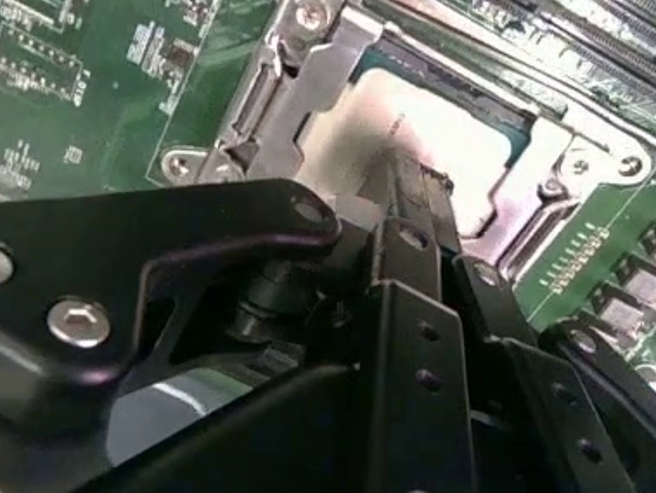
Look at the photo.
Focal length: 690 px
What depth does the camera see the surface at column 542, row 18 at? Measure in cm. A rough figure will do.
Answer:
about 15 cm
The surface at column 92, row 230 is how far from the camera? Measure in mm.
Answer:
about 87 mm
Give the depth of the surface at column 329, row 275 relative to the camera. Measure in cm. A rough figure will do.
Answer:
about 11 cm
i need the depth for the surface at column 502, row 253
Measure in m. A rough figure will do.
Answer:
about 0.17 m
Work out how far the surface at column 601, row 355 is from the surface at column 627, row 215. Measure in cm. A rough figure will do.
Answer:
about 6 cm
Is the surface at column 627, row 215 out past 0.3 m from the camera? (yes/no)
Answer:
no
